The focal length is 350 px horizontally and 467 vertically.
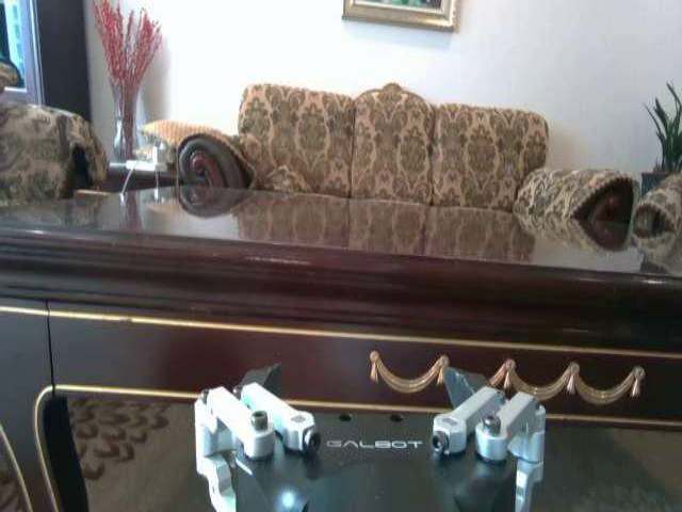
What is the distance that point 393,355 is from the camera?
0.573m

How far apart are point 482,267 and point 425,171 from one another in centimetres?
183.5

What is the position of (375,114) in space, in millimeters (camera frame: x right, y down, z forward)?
(204, -711, 2278)

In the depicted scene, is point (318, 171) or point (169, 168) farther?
point (318, 171)

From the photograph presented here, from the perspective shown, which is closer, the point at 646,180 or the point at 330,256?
the point at 330,256

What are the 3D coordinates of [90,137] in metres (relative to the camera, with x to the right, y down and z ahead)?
(-0.977, -0.349, 1.322)

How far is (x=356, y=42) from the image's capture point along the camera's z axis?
248.8 cm

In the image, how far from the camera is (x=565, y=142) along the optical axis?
2568mm

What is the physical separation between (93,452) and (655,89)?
361.0cm

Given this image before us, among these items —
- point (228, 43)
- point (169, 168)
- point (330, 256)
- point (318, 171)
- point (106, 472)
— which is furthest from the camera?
point (228, 43)

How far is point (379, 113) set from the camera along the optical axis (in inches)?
89.65

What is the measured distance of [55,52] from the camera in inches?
86.81

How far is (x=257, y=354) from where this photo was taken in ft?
1.869

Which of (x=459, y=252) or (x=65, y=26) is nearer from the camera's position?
(x=459, y=252)

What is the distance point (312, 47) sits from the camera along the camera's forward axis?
249.4 centimetres

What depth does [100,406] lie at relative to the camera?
1.061 meters

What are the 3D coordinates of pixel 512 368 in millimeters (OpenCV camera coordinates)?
(281, 138, 578)

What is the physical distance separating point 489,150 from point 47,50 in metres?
2.819

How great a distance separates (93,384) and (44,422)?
10.2 cm

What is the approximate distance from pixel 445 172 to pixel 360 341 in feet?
6.163

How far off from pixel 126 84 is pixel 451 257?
2.570 m

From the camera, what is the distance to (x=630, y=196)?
1710mm

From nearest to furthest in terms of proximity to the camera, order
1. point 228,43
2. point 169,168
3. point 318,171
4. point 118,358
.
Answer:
1. point 118,358
2. point 169,168
3. point 318,171
4. point 228,43
